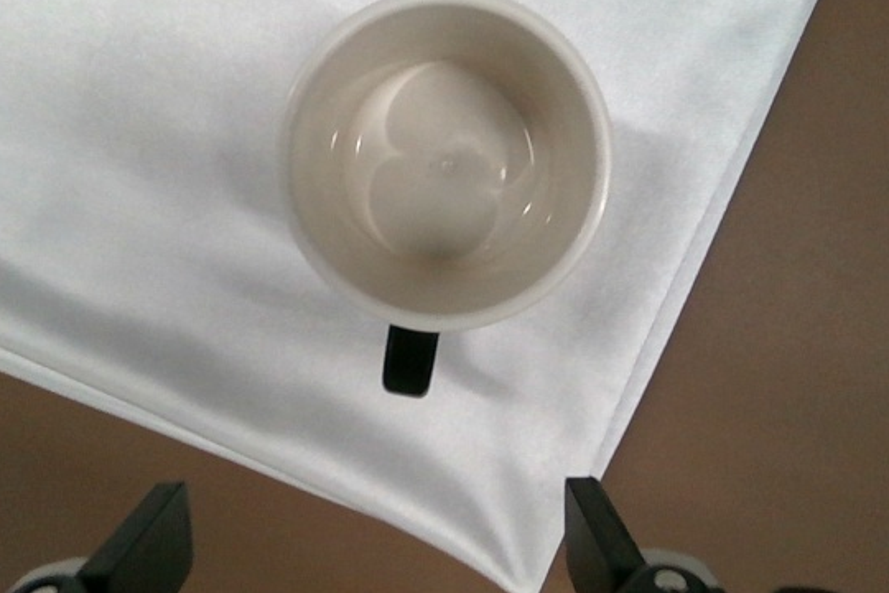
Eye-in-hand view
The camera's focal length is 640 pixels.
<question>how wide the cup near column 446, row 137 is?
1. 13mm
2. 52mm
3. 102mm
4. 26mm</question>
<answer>3.</answer>
